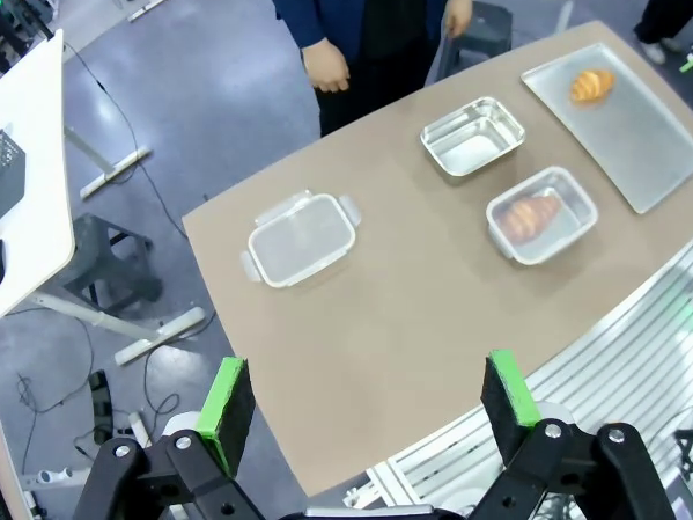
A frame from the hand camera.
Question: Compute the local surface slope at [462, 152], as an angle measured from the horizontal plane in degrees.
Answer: 3

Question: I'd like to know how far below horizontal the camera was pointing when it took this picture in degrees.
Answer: 69

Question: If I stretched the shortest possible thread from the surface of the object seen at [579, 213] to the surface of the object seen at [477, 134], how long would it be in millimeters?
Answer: 64

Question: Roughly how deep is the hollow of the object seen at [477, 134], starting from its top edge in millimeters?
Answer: 54

